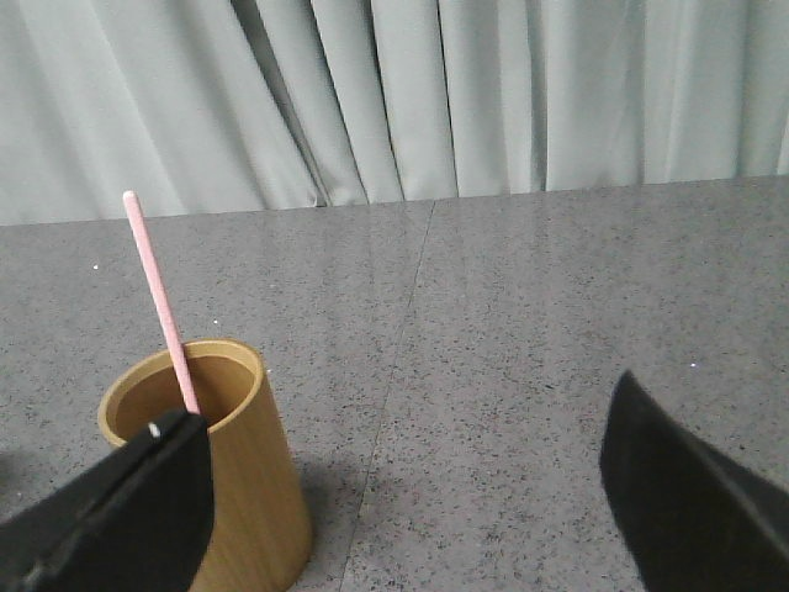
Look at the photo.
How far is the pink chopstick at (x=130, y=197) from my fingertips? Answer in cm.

It's 21.1 cm.

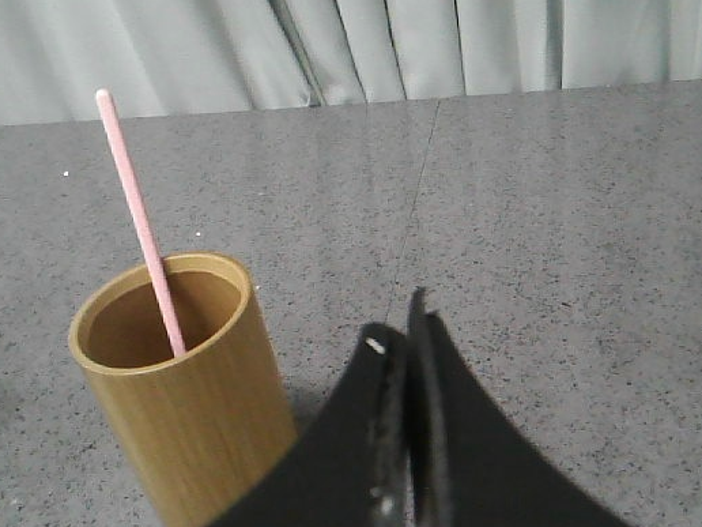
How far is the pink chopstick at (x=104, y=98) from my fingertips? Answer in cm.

It's 22.1 cm.

